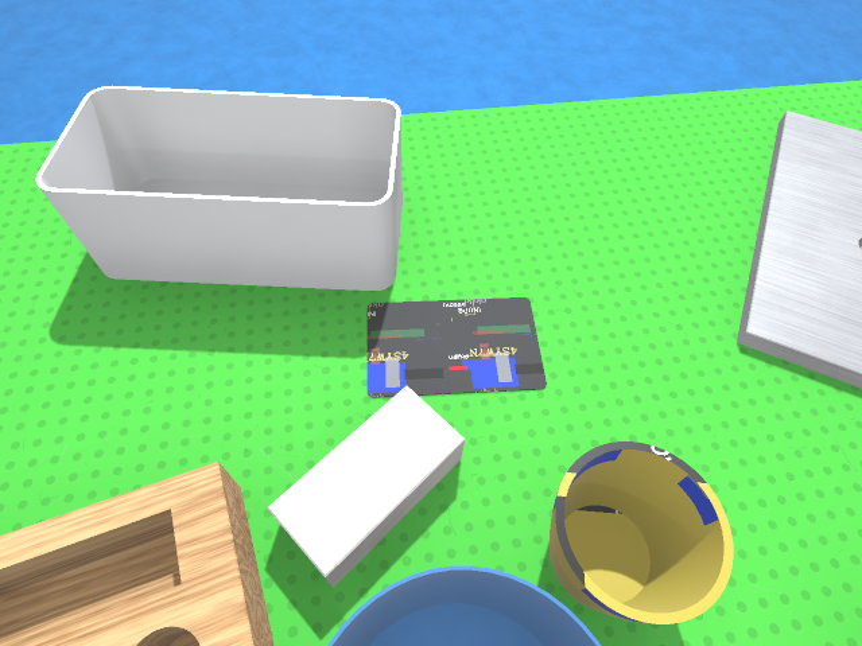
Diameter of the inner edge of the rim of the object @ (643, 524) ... 52 mm
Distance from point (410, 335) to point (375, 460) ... 78 mm
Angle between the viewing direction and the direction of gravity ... 33°
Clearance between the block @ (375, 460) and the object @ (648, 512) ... 42 mm
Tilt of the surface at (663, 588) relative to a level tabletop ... 79°
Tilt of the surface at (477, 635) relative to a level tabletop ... 0°
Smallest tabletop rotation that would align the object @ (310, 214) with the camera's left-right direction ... 2°
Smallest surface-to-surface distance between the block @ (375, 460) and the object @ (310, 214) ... 70 mm
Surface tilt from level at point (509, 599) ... 80°
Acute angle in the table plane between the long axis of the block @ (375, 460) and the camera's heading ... 42°
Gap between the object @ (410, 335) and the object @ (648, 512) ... 54 mm
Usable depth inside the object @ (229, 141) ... 60 mm
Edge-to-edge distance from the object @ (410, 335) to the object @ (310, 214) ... 8 mm
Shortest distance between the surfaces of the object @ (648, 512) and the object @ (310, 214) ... 133 mm
